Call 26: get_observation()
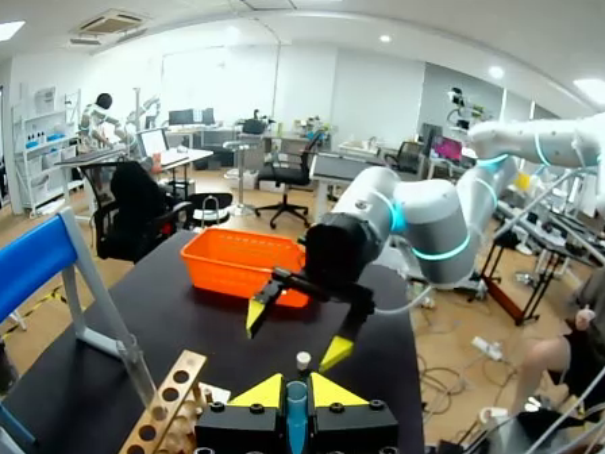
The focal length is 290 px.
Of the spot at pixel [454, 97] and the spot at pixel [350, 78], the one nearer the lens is the spot at pixel [454, 97].
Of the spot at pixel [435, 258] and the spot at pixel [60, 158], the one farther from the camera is the spot at pixel [60, 158].
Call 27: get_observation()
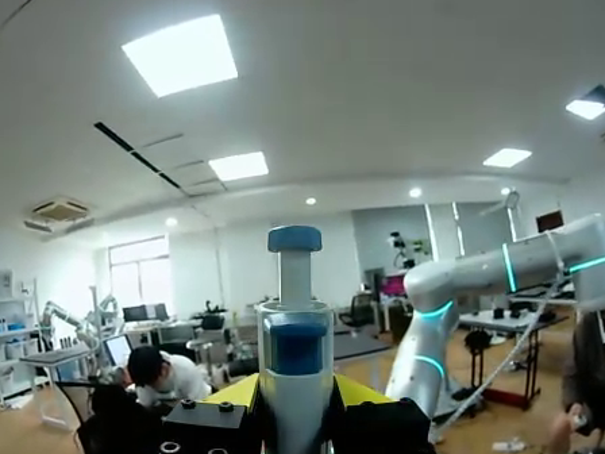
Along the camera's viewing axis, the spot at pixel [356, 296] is 4.77 m out.
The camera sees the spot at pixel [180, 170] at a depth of 3.00 m.
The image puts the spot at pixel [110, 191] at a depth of 2.95 m.
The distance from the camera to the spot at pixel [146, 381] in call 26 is 0.22 m.
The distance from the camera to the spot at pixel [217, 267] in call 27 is 5.17 m.
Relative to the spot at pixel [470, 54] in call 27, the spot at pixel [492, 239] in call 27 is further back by 4.09 m.
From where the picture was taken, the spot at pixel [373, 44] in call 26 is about 4.02 m away.
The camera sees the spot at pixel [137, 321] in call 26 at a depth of 0.48 m.
